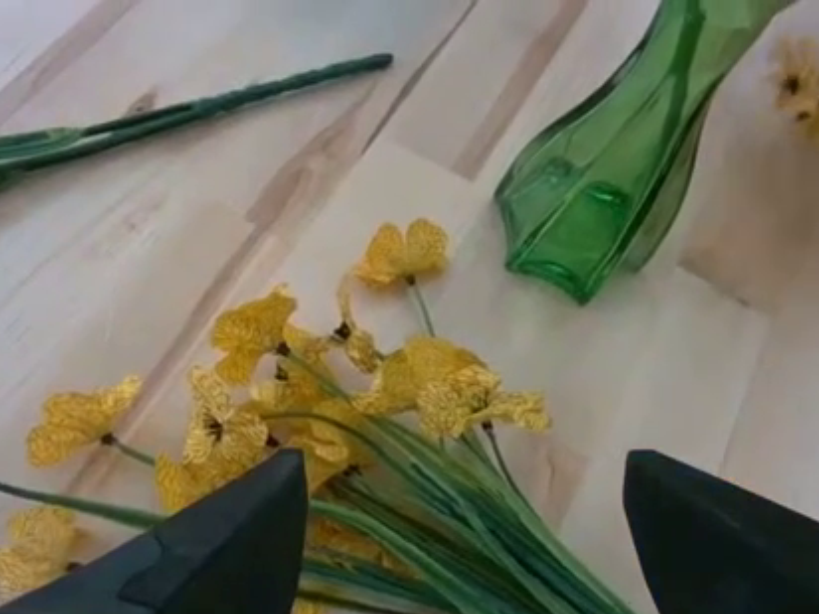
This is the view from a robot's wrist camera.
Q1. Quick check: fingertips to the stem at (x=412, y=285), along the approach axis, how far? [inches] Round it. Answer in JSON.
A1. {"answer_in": 5}

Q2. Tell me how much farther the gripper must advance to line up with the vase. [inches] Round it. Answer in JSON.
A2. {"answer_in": 5}

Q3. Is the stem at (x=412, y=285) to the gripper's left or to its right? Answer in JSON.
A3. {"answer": "left"}

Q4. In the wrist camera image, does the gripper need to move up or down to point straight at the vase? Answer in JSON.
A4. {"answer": "up"}

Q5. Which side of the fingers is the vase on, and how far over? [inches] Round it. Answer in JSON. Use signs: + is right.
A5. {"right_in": 2}

